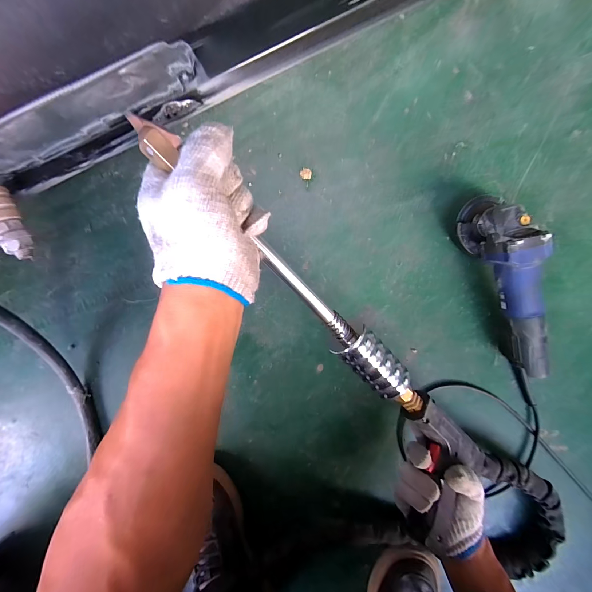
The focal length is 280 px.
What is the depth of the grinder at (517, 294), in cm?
45.1
